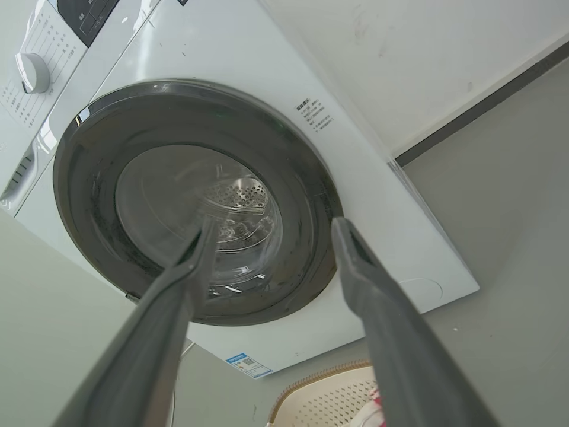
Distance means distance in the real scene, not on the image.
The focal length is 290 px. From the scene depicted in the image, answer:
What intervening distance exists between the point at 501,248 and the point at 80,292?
1.45 meters

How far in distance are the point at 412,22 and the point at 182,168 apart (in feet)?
2.53

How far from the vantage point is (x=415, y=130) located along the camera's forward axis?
0.99m

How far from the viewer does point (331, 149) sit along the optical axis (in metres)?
0.42

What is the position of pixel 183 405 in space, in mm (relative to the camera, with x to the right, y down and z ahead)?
(-365, 692, 1031)

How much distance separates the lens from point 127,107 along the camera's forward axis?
0.36 meters

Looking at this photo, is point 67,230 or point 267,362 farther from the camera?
point 267,362

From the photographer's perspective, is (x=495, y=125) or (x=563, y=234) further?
(x=495, y=125)

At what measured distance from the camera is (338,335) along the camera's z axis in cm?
68.0

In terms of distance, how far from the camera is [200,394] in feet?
3.33

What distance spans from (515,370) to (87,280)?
4.696ft

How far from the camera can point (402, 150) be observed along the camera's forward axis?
1.03 metres

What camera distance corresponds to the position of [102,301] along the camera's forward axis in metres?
1.23

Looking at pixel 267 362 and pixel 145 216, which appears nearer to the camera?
pixel 145 216

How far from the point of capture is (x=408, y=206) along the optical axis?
0.47 metres

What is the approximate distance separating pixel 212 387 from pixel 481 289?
867mm

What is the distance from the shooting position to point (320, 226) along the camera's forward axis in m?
0.46

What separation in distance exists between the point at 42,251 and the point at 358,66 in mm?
1356

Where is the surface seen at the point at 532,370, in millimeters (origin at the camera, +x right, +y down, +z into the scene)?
(389, 247, 464)

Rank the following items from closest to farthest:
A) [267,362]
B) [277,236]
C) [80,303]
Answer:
[277,236], [267,362], [80,303]

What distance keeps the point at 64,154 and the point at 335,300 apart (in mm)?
542

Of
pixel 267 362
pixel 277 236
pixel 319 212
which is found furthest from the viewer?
pixel 267 362

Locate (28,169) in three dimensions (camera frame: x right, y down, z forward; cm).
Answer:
(-44.7, -7.6, 48.0)
